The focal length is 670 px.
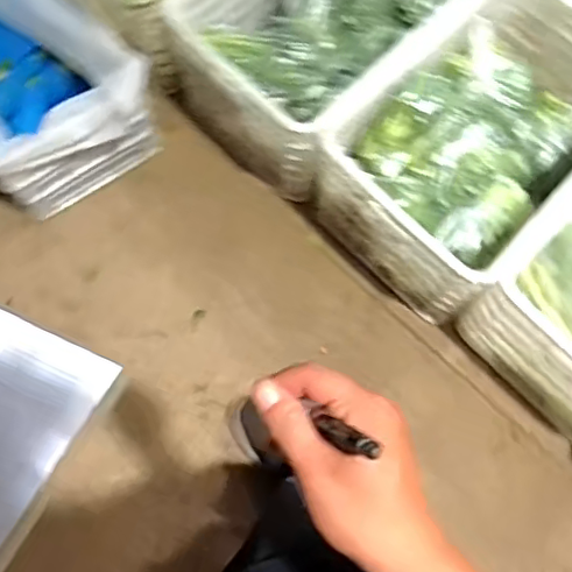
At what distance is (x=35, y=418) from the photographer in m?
0.541

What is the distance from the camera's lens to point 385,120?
126.2 cm

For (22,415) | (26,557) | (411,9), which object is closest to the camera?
(22,415)

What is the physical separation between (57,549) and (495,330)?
0.899m

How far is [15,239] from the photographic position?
1.440m

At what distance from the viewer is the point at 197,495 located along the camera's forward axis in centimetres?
132.7

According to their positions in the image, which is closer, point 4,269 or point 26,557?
point 26,557

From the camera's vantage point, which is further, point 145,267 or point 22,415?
point 145,267

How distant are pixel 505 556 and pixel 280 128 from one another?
0.910 m

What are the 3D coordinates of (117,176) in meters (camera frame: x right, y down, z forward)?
(-0.358, -0.233, 1.423)

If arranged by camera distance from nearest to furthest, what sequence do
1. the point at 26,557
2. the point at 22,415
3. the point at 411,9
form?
the point at 22,415 < the point at 26,557 < the point at 411,9

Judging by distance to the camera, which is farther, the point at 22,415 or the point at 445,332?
the point at 445,332

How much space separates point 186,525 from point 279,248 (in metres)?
0.584

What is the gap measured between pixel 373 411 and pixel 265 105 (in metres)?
0.928

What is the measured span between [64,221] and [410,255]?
736 millimetres

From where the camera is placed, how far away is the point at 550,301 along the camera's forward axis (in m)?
1.297

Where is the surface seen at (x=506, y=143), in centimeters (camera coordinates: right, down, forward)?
(46.4, -30.0, 138.8)

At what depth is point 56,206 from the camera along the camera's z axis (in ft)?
4.533

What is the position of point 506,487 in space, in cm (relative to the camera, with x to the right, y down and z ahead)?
(42.7, 38.9, 131.3)

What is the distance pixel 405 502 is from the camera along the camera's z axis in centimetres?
38.2

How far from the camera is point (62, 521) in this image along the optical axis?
1259 mm

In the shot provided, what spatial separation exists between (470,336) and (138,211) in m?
0.757

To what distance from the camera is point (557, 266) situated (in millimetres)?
1295
